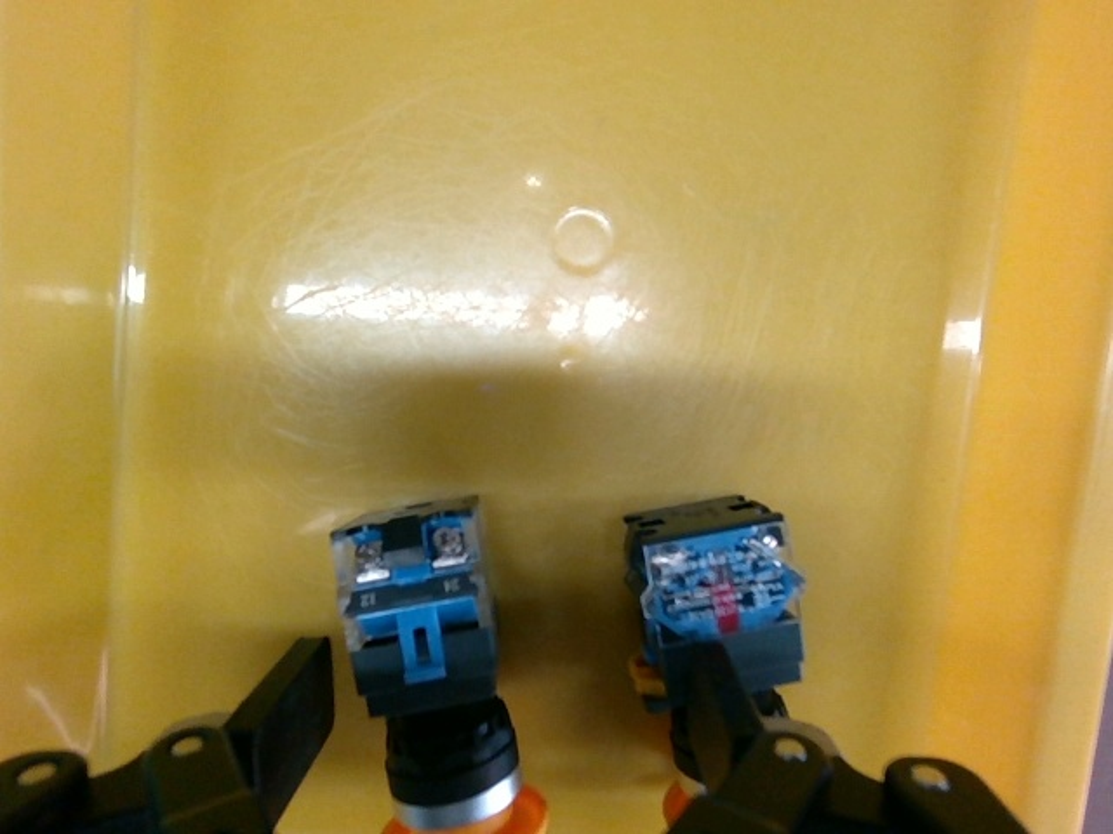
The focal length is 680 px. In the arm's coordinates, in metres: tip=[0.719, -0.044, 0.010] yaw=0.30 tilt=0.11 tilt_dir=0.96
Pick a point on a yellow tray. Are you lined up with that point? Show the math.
Yellow tray: at (574, 244)
Where the gripper would land: (515, 648)
Offset right in the picture ≈ 0.017 m
Offset up in the picture ≈ 0.103 m
Picture right, in the arm's axes = (cos(yaw), sin(yaw)) = (cos(0.30), sin(0.30)) = (0.955, 0.296)
Picture up, in the arm's axes = (-sin(yaw), cos(yaw)) = (-0.296, 0.955)
Move = offset right × picture right + offset up × picture up = 0.017 × (0.955, 0.296) + 0.103 × (-0.296, 0.955) = (-0.014, 0.103) m
Target = tip + move = (0.719, -0.044) + (-0.014, 0.103) = (0.705, 0.059) m
Length of the move = √((-0.014)² + 0.103²) = 0.104 m
Lined up (within 0.02 m)? 0.104 ≥ 0.02, so no
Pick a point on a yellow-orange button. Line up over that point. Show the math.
Yellow-orange button: at (419, 608)
Where the gripper would land: (515, 648)
Offset right in the picture ≈ -0.019 m
Offset up in the picture ≈ 0.022 m
Picture right, in the arm's axes = (cos(yaw), sin(yaw)) = (cos(0.30), sin(0.30)) = (0.955, 0.296)
Picture up, in the arm's axes = (-sin(yaw), cos(yaw)) = (-0.296, 0.955)
Move = offset right × picture right + offset up × picture up = -0.019 × (0.955, 0.296) + 0.022 × (-0.296, 0.955) = (-0.025, 0.015) m
Target = tip + move = (0.719, -0.044) + (-0.025, 0.015) = (0.694, -0.029) m
Length of the move = √((-0.025)² + 0.015²) = 0.029 m
Lined up already (within 0.02 m)? 0.029 ≥ 0.02, so no
